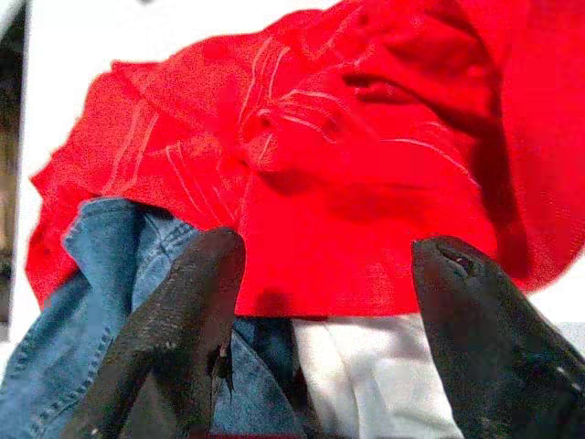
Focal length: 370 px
**Question:** Depth to the spot at (476, 187), please. Reply in plain English.
**Answer:** That's 14.1 cm.

**Question:** Depth to the spot at (280, 249), please. Reply in plain English.
**Answer:** That's 15.6 cm.

**Question:** Depth to the spot at (427, 252), please. Reply in plain English.
**Answer:** That's 9.1 cm.

**Question:** Depth to the spot at (319, 161), please. Reply in plain English.
**Answer:** That's 14.6 cm.

**Question:** Depth to the spot at (421, 262), please. Reply in plain English.
**Answer:** That's 9.5 cm.

